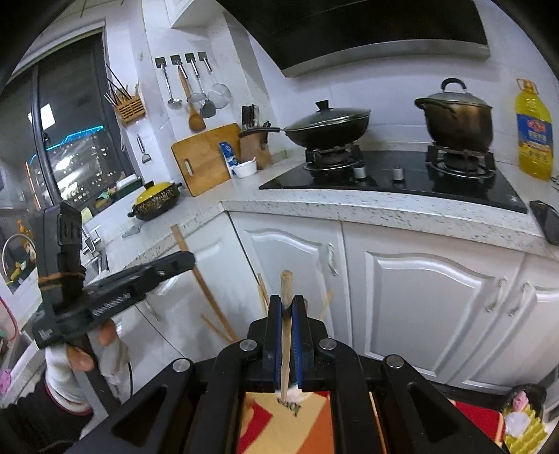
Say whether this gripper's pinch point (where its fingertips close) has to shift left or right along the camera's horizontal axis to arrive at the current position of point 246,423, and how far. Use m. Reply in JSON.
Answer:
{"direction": "left", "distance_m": 0.073}

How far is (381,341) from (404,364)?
719 millimetres

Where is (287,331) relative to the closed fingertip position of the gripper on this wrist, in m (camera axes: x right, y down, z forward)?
(0.002, 0.011, -0.012)

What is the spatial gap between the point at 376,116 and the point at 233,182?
71.4cm

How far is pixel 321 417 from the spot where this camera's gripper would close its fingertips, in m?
0.345

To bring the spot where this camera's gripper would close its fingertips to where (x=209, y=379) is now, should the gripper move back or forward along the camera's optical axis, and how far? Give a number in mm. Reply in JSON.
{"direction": "back", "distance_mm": 70}

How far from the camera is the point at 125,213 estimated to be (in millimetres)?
905

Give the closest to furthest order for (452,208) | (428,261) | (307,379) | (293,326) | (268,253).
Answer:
(307,379), (293,326), (452,208), (428,261), (268,253)

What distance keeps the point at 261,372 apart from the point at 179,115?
3.615 feet

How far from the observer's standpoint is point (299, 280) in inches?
29.43

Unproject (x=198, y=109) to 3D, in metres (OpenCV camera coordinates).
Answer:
(-0.416, -0.687, 0.852)

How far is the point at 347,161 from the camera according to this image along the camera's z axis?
2.218 ft

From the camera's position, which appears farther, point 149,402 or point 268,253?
point 268,253

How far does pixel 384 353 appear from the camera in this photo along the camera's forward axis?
68.1 centimetres

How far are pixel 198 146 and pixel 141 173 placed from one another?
37.7 centimetres

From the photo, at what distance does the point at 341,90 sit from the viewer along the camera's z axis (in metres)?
0.746

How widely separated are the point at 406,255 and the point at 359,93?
741 millimetres

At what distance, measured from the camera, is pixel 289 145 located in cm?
110.2

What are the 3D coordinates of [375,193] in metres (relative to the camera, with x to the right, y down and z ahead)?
(0.208, -0.120, 0.435)

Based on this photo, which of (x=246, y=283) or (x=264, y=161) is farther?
(x=264, y=161)

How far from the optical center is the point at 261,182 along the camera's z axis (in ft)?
2.534

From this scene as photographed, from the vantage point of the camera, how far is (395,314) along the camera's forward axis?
0.536 m

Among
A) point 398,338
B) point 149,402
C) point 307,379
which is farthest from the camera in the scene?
point 398,338

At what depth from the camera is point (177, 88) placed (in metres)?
0.732

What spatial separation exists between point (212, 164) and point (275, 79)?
57.5 centimetres

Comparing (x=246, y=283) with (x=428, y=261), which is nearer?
(x=428, y=261)

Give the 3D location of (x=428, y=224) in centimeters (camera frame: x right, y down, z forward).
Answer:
(26.9, -4.2, 32.6)
